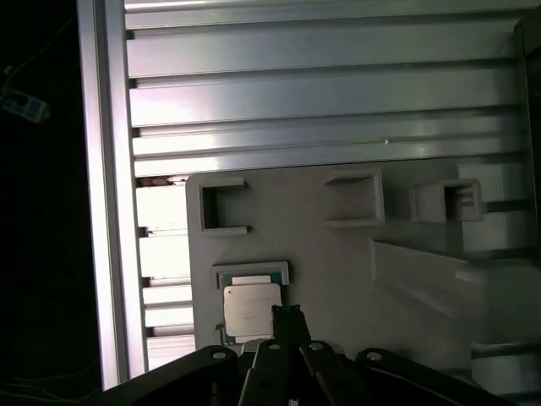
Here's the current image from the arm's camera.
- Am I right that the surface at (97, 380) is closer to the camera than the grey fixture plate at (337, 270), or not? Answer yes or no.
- No.
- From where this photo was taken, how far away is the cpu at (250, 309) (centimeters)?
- Around 24.5 cm.
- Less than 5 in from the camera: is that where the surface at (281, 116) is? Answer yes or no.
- No.
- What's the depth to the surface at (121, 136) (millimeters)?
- Around 265 mm.
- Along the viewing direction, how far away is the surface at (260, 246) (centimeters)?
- Around 26.2 cm.
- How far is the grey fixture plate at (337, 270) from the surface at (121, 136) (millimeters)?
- Around 201 mm.
